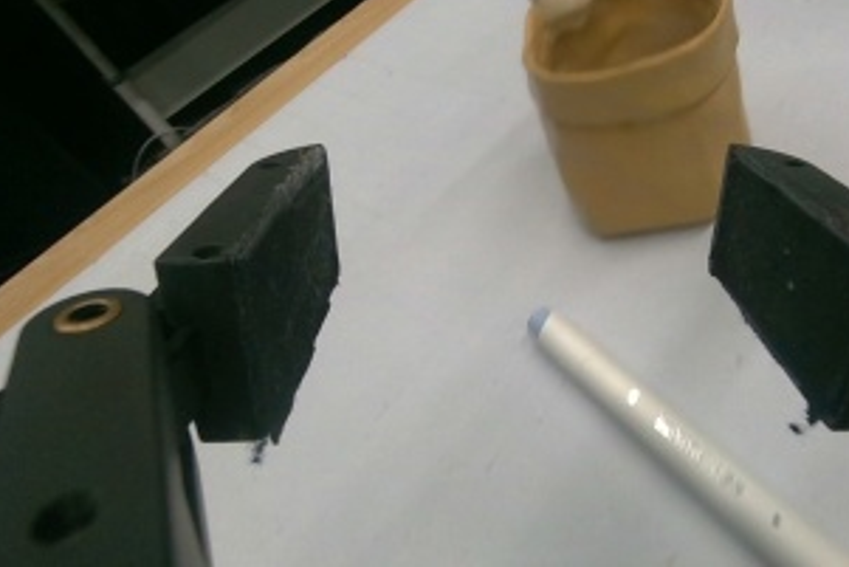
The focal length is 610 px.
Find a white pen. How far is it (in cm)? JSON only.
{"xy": [686, 441], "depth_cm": 16.8}
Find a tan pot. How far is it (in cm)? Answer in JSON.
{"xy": [636, 102], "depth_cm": 17.9}
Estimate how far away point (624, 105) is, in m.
0.180
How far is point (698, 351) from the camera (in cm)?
19.3
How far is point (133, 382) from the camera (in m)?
0.061
